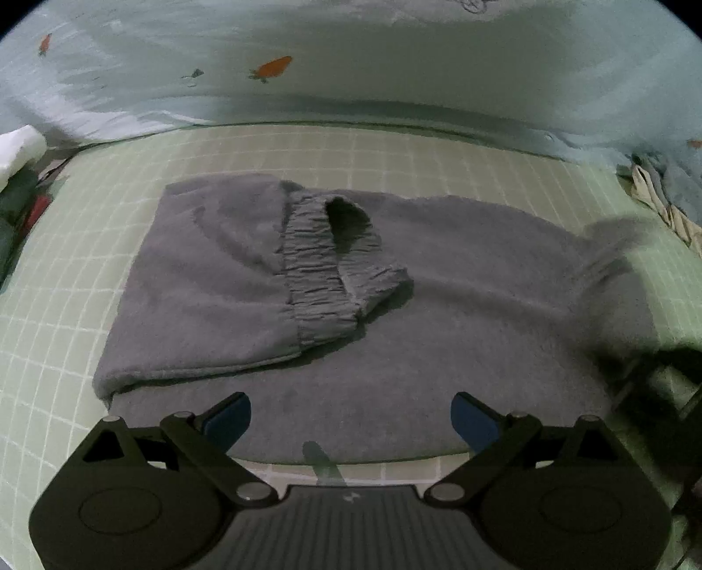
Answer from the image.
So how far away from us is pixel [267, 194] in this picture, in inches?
10.3
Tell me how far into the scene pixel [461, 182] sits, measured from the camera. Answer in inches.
14.6
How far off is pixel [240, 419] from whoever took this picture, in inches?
4.7
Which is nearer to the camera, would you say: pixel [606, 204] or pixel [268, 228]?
pixel [268, 228]
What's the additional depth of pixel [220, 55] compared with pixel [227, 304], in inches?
3.0
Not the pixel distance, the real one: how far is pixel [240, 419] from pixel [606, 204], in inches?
22.2
